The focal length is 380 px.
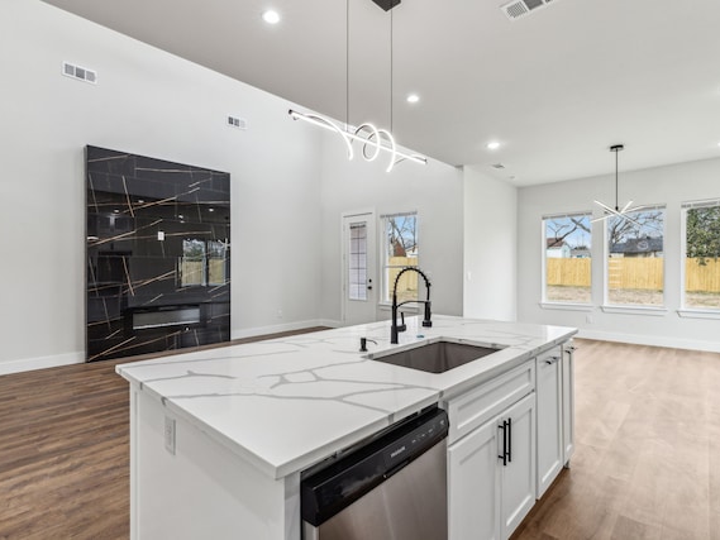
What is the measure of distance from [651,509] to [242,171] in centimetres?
632

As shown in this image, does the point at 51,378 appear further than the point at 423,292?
No

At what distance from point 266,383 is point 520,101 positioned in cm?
347

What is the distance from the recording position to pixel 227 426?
964 mm

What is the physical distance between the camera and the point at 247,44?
8.43 feet

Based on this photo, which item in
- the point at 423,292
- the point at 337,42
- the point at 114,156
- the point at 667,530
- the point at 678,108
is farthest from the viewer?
the point at 423,292

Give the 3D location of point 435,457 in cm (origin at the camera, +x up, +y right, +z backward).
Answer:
(-59, 24, -121)

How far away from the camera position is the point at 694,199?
5.66 m

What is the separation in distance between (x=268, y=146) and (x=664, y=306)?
689 centimetres

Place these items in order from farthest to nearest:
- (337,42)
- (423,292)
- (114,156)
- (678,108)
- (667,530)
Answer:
(423,292), (114,156), (678,108), (337,42), (667,530)

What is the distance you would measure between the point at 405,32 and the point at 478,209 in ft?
13.0

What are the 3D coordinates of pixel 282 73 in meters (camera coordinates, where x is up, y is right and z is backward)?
(1.53, -0.60, -2.97)

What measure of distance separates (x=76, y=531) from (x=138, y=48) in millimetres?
5720

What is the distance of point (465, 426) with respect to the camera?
4.56 feet

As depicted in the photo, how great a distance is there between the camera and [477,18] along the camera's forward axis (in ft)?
7.77

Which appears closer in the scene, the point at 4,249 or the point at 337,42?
the point at 337,42

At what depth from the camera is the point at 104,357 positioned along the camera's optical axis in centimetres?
477

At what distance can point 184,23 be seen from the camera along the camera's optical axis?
2313 mm

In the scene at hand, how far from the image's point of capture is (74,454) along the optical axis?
8.19ft

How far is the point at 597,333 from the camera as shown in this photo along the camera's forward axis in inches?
255

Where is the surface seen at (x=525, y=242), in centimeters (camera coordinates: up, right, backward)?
(51, 307, -716)

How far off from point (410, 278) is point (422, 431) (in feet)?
17.9

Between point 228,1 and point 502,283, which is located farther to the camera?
point 502,283
